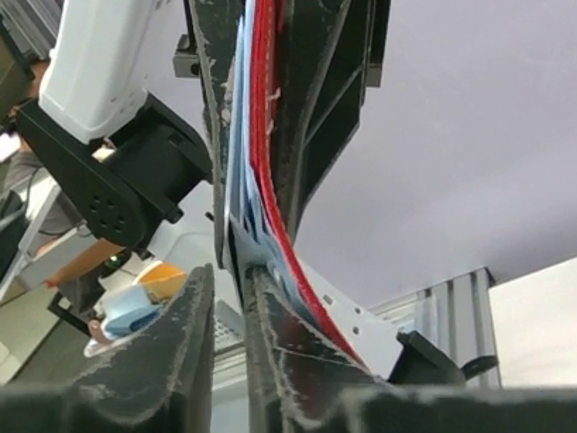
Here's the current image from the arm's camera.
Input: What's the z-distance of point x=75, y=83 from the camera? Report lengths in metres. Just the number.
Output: 0.385
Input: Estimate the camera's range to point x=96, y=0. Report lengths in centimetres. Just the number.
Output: 33.5
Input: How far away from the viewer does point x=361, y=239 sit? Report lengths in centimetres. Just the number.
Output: 78.5
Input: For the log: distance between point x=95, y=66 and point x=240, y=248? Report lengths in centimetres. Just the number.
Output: 24.8
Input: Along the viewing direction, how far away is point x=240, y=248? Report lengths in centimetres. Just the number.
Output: 17.2
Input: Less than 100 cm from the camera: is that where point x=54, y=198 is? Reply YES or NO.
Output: YES
